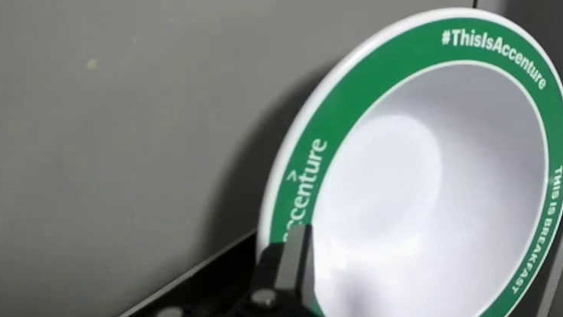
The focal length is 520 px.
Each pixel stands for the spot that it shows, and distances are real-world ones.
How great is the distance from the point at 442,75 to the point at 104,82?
0.12m

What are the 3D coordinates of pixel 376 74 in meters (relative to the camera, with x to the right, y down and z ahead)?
(0.033, -0.029, 0.177)

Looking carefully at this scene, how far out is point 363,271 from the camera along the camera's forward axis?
24.8 centimetres

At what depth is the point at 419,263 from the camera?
25.6cm

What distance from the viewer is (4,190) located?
0.534 feet

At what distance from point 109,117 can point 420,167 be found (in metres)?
0.15

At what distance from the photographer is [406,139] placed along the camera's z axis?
0.811ft

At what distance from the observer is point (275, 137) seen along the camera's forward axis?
0.21m

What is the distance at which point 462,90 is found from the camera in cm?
21.8

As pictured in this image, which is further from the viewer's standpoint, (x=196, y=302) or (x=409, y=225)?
(x=409, y=225)

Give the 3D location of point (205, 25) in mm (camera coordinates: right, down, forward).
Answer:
(-24, -43, 175)

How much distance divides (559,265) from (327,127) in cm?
20.0

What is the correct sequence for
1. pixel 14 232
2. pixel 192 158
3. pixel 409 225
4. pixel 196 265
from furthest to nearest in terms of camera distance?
pixel 409 225 → pixel 196 265 → pixel 192 158 → pixel 14 232

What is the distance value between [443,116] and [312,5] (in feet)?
0.29

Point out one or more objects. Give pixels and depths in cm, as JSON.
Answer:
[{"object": "bowl", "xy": [416, 184], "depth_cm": 25.8}]

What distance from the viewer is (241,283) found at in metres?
0.23

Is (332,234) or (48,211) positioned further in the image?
(332,234)

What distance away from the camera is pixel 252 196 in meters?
0.22
